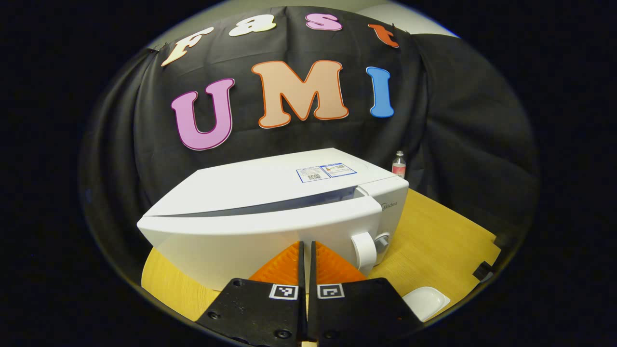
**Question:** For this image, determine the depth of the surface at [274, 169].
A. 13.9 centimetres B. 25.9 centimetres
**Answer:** B

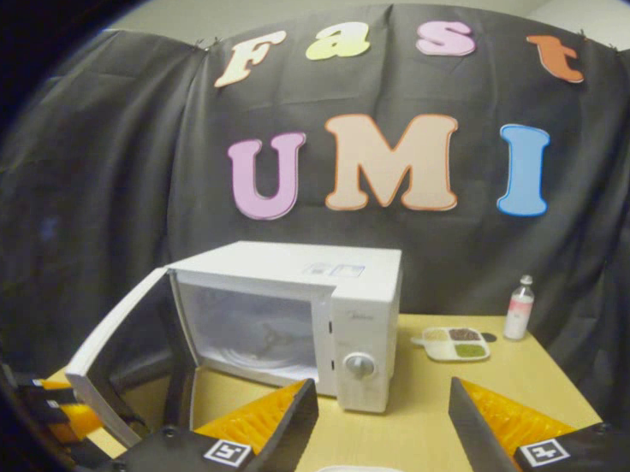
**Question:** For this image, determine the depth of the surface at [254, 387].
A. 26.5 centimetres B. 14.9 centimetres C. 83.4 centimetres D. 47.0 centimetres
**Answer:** D

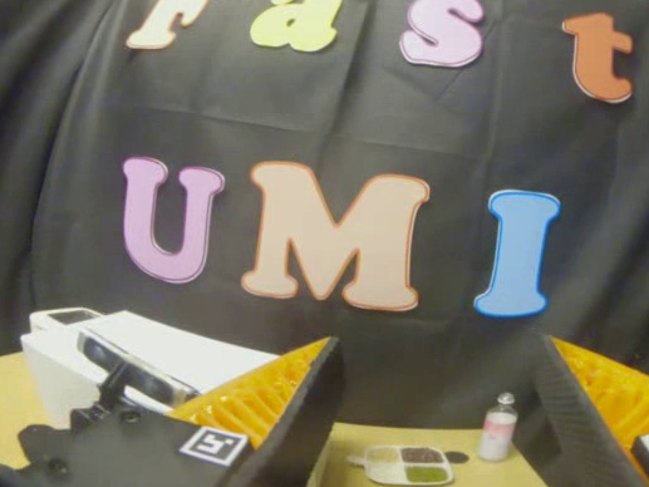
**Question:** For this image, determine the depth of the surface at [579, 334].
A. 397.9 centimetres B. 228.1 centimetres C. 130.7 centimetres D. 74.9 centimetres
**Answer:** D

